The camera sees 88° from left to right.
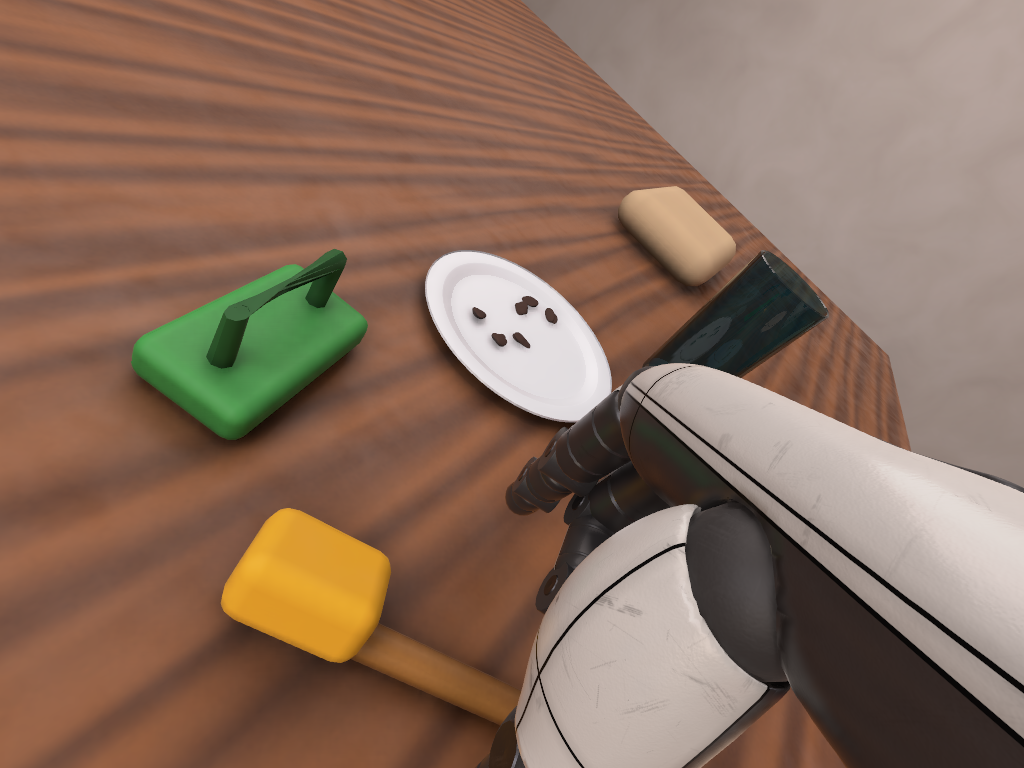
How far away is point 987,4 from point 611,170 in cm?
275.7

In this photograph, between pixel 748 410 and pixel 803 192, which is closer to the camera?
pixel 748 410

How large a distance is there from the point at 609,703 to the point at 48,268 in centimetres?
29.8

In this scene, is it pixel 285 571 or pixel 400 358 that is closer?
pixel 285 571

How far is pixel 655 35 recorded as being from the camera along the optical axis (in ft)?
10.02

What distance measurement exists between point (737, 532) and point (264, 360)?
0.743 ft

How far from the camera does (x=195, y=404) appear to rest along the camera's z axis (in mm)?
230

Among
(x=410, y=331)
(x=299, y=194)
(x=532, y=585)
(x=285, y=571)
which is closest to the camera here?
(x=285, y=571)

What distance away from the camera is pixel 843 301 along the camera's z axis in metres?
3.02

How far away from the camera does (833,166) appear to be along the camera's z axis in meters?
2.84

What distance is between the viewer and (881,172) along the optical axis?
108.03 inches

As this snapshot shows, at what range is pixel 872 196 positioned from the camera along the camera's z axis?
9.170 ft

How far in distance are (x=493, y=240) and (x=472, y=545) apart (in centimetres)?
32.5

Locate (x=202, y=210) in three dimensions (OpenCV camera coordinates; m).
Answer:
(-0.189, -0.106, 0.322)

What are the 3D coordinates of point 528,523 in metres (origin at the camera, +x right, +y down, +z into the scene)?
(0.010, 0.084, 0.316)

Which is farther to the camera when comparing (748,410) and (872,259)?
(872,259)

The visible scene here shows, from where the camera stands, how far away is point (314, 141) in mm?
442

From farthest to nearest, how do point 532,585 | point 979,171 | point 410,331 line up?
point 979,171 > point 410,331 > point 532,585

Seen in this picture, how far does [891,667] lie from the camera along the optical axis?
0.07 meters

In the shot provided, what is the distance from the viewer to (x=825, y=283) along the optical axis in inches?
119.44

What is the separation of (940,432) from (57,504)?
12.546 feet

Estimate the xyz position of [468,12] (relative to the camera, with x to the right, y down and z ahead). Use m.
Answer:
(-0.088, -0.753, 1.068)

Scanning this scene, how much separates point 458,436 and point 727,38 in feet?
11.24
